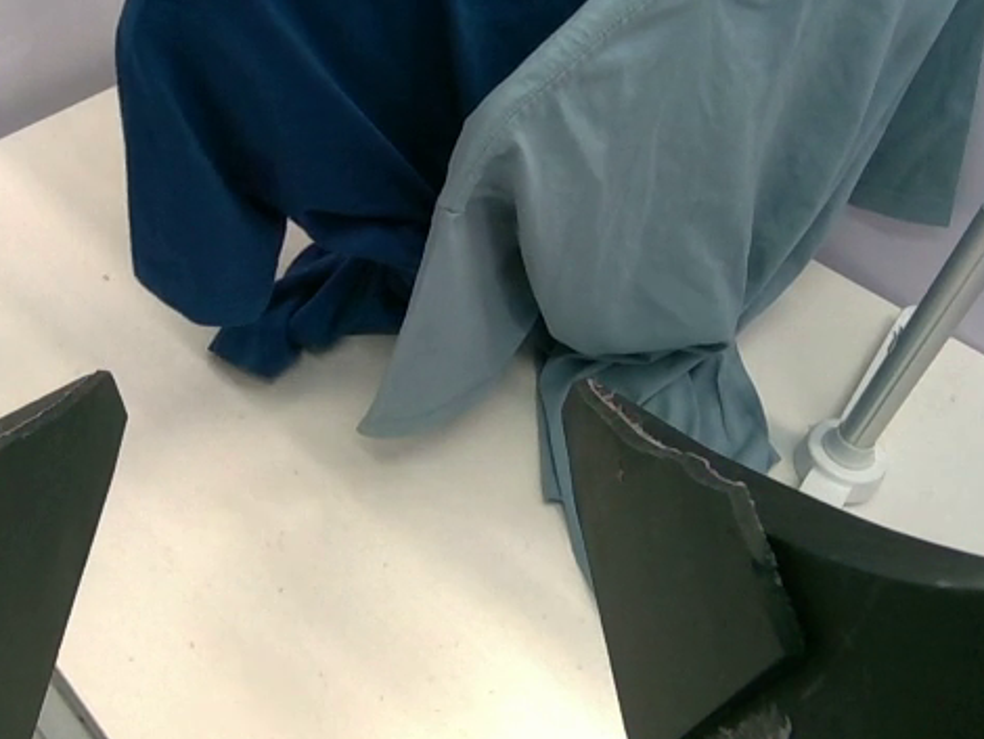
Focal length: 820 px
- Say how far the tool tip is from the t-shirt at x=758, y=82. (Unit: inches) A rough figure will do. Just the number.
= 16
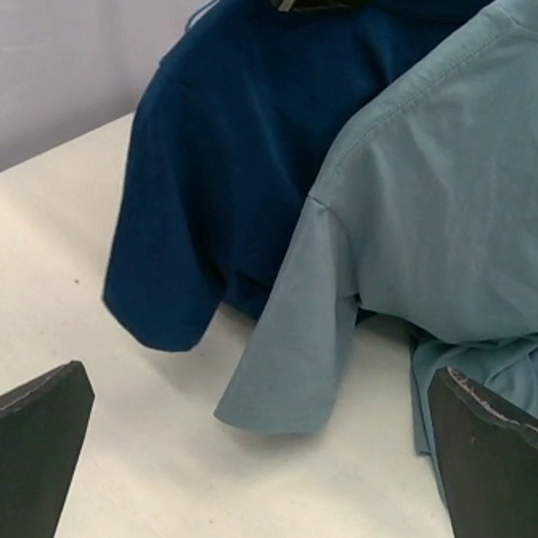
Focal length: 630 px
- Say how far the tool tip is from the t-shirt at x=246, y=105. (Unit: inches) A rough figure will do. Just the number.
= 12
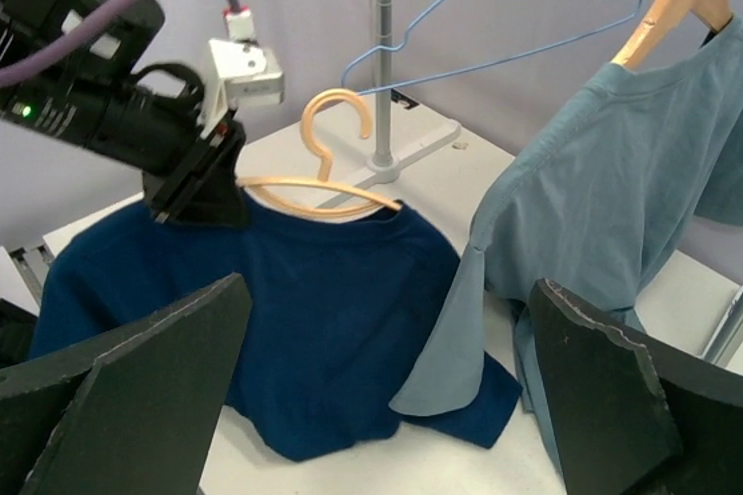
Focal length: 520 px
- Say how far the tool tip is from the t-shirt at x=348, y=294. (Unit: inches) A rough figure will do. Just the number.
= 15
